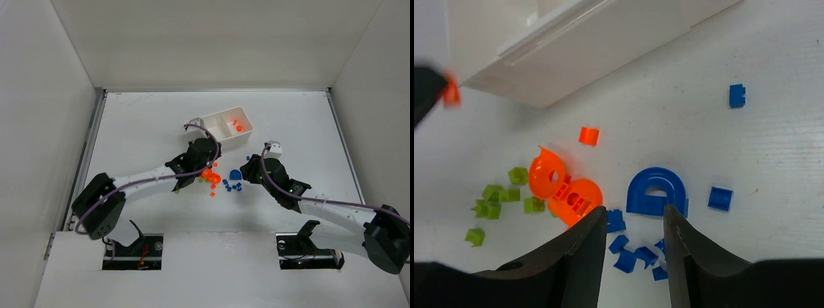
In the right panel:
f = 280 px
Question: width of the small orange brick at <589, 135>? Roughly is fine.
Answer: 0.02 m

